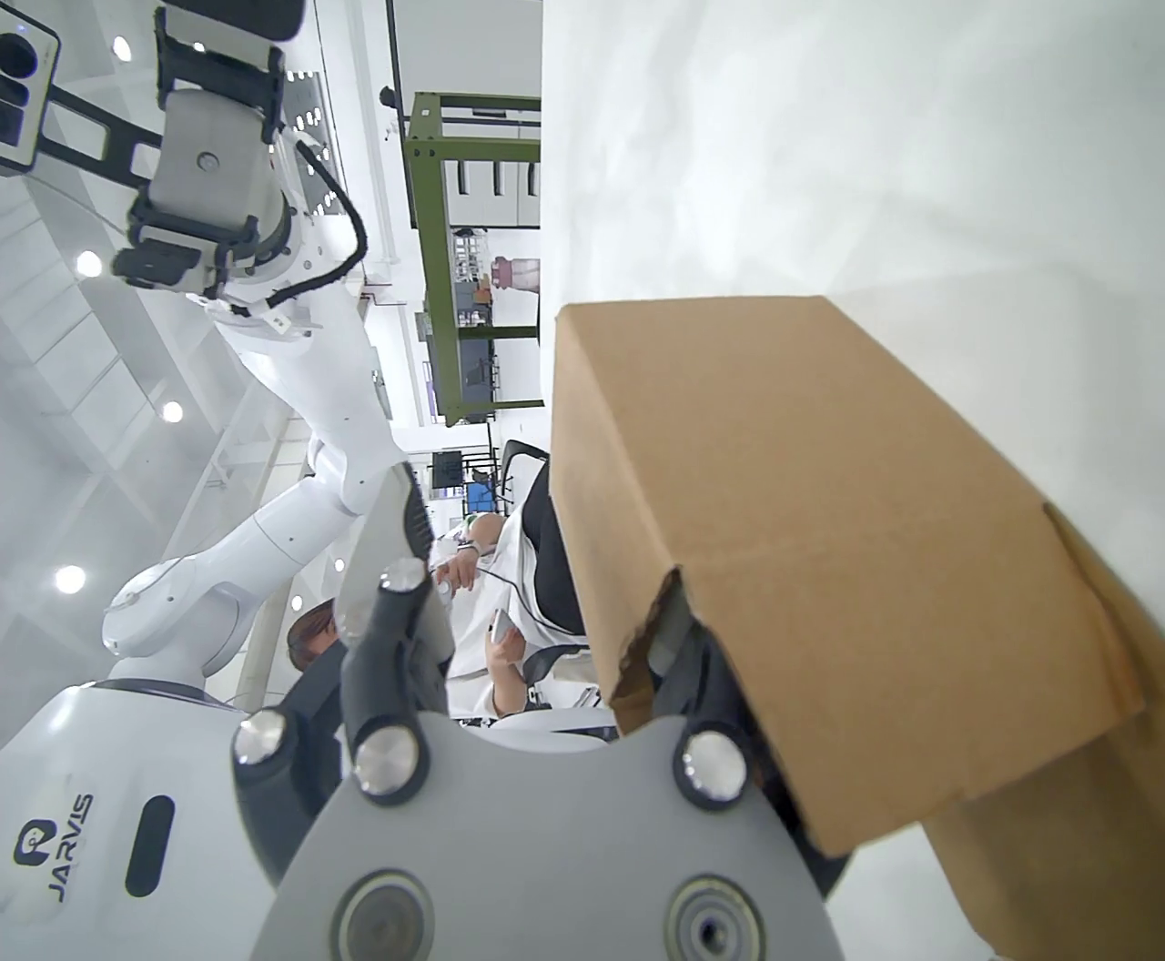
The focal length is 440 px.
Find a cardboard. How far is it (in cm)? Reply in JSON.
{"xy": [916, 639], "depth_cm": 5.9}
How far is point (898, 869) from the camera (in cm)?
11.0
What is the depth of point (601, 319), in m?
0.105
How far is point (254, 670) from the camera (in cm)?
383.6
